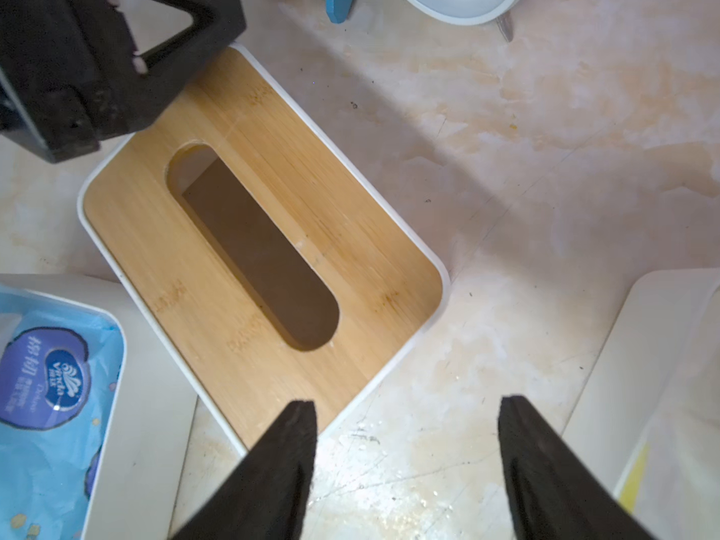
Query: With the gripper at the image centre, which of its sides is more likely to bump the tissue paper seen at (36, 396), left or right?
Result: Left
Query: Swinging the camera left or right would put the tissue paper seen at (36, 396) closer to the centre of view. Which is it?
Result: Left
